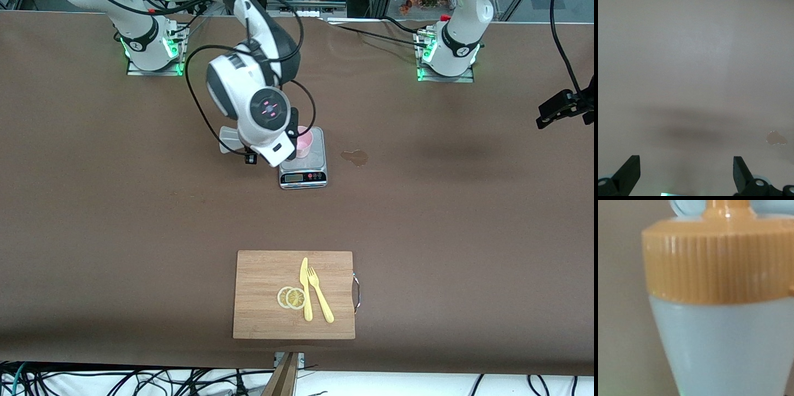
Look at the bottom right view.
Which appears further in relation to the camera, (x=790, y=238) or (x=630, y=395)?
(x=630, y=395)

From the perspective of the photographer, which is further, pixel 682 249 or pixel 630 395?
pixel 630 395

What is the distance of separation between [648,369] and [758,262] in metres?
0.398

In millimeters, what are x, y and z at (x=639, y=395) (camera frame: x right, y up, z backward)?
(-73, -130, -489)

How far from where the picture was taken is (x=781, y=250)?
8.4 centimetres

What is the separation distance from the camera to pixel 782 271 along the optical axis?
0.086 m

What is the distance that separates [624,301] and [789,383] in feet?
0.706

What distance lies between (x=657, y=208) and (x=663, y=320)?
29.1 cm

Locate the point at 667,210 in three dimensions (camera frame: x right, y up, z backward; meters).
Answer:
(-0.028, 0.089, -0.365)

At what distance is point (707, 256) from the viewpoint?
0.083 meters

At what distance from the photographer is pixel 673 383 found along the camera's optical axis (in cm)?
45.0

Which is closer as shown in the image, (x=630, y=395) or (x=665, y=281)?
(x=665, y=281)

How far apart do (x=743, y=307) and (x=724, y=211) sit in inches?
1.15

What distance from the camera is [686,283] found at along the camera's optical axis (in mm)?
87

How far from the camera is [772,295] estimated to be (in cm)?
8.6

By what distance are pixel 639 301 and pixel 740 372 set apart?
0.344 m

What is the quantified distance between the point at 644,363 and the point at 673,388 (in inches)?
1.90

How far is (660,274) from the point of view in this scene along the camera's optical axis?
0.091m

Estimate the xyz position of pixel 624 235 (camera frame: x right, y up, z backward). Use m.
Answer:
(-0.076, 0.069, -0.404)

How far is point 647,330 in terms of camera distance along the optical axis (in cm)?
43.8

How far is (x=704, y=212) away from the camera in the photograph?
0.100 meters
